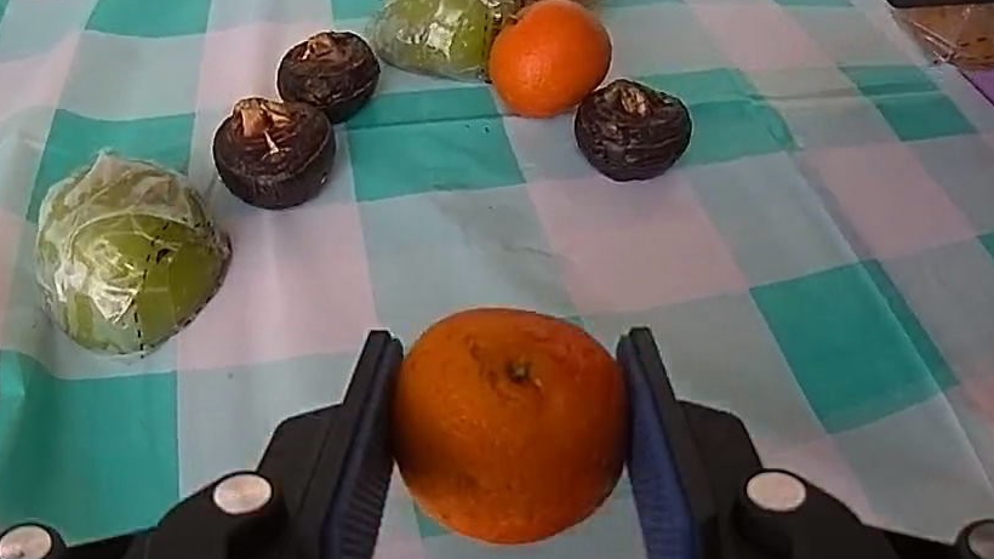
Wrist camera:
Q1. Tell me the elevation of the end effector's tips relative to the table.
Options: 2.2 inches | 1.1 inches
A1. 2.2 inches

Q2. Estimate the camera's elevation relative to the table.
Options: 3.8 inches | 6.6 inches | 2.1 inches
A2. 6.6 inches

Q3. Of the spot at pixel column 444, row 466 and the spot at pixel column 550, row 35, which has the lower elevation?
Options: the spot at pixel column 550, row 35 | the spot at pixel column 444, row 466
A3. the spot at pixel column 550, row 35

